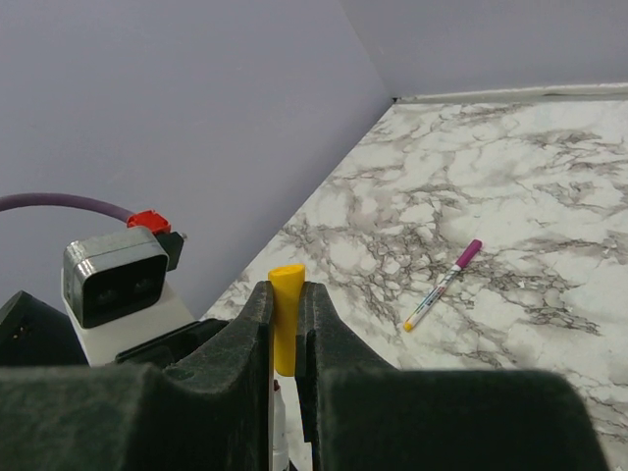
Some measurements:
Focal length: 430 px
> Between the point at (81, 270) and the point at (392, 37), what's the distance? Use inches.
Best guess: 30.9 inches.
> Let me know the depth of the point at (410, 362). Use inches.
Somewhere near 18.5 inches.
> Looking at this photo, what's the depth of the point at (521, 356)? Use inches.
I'd say 16.0 inches.
> How far is the point at (410, 362) located from the point at (358, 52)? Use inches.
About 25.9 inches.
> Where along the depth axis is the point at (81, 270), counting from the camera? Use inches.
Maybe 7.2 inches.
